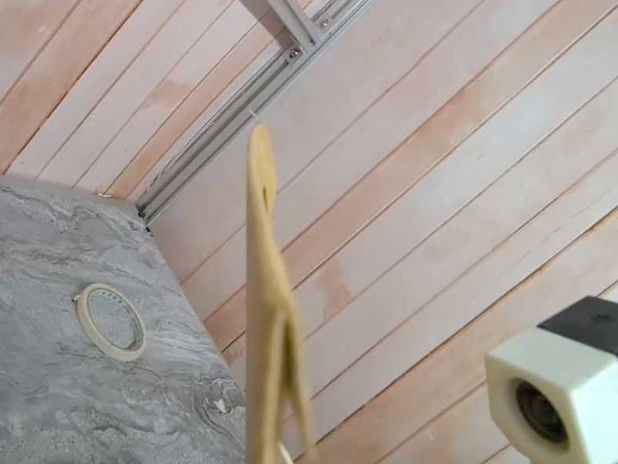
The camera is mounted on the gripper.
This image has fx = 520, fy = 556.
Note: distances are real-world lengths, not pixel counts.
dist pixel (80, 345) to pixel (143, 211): 36.6 cm
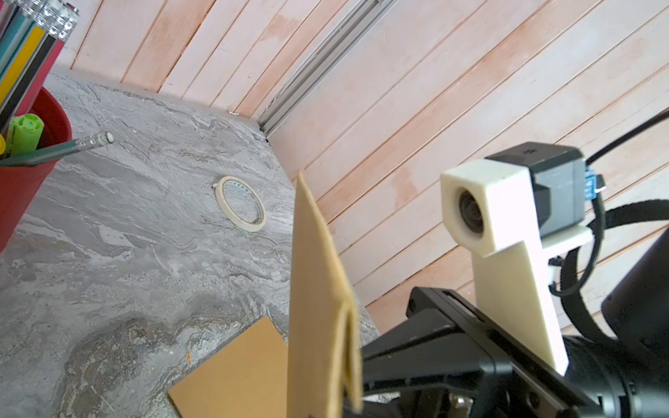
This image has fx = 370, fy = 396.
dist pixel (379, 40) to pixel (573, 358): 68.0 cm
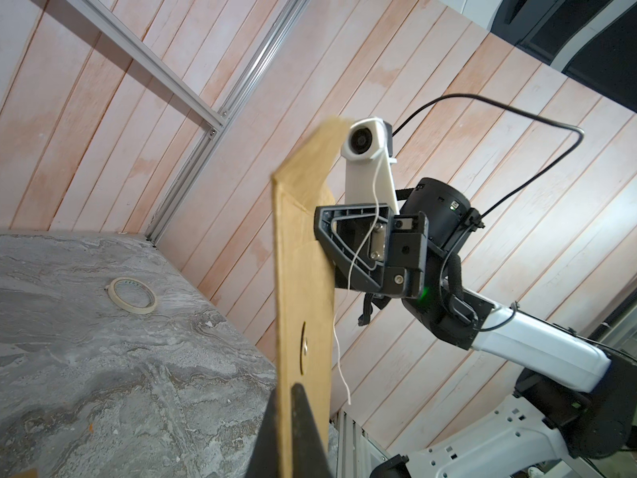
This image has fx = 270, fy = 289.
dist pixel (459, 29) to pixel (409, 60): 12.3 cm
